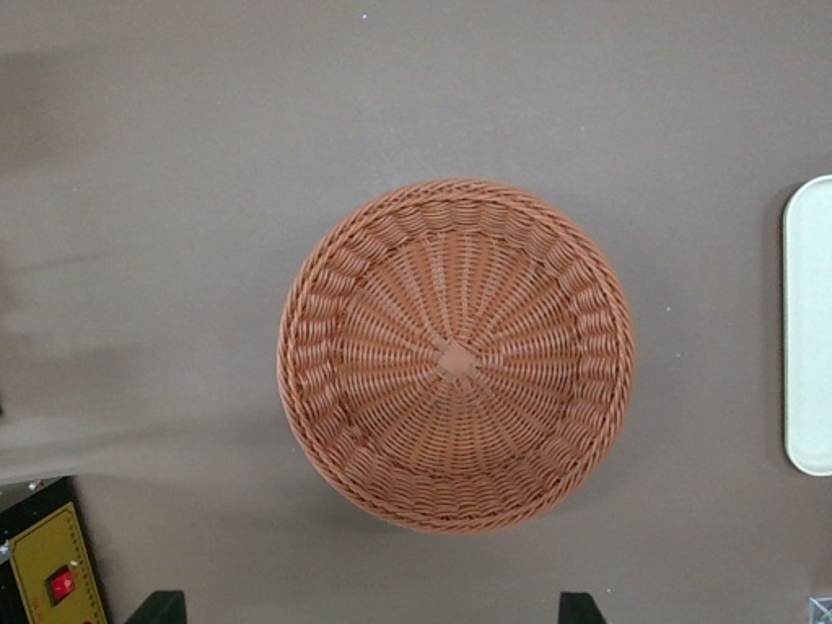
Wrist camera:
Find the gripper displacement, left-right and up-down in the camera view, that aligns it with the basket located at 456,355. In centimeters, please. Right 4.3 centimetres, up 2.4 centimetres
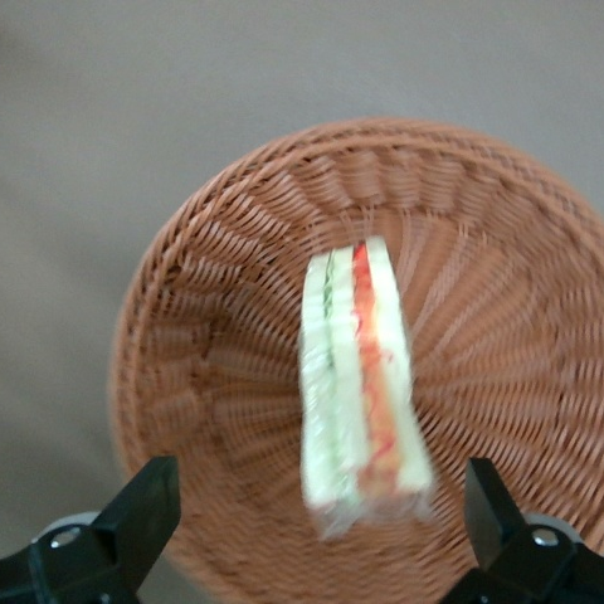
Find the gripper displacement, left-right and up-down in the camera view, that aligns it with the basket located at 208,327. In centimeters, please. Left 8.1 centimetres, up 1.8 centimetres
